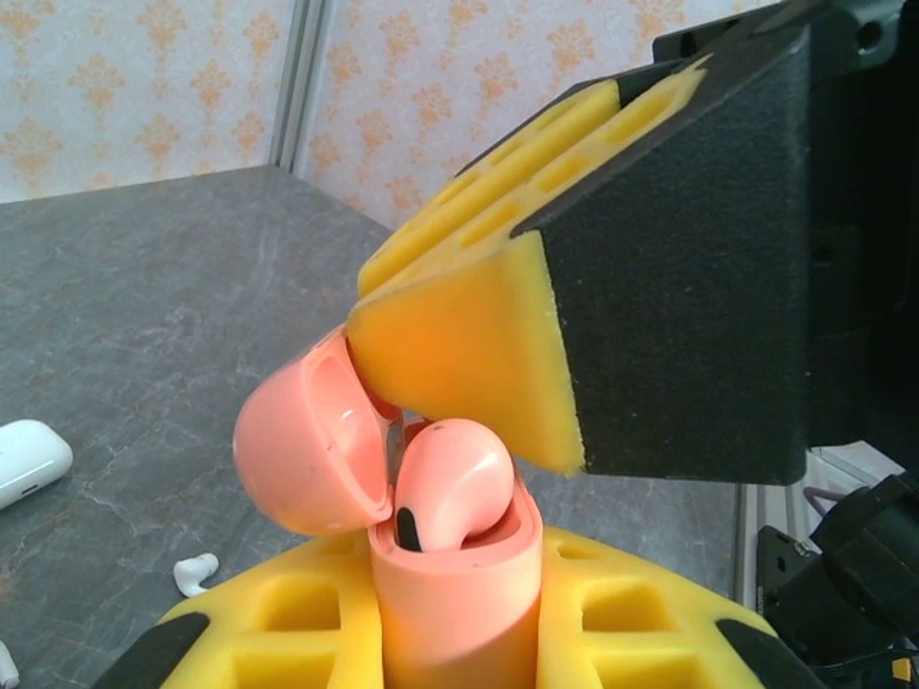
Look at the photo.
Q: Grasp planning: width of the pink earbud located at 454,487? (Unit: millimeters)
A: 14 millimeters or so.
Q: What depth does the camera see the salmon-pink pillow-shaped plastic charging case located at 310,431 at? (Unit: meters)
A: 0.057 meters.
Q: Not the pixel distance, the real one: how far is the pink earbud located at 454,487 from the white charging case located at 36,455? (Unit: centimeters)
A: About 33.7 centimeters, straight-line.
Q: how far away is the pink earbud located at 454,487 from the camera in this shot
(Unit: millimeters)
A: The pink earbud located at 454,487 sits about 64 millimeters away.
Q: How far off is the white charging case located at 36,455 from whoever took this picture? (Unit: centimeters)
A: That's 30.8 centimeters.
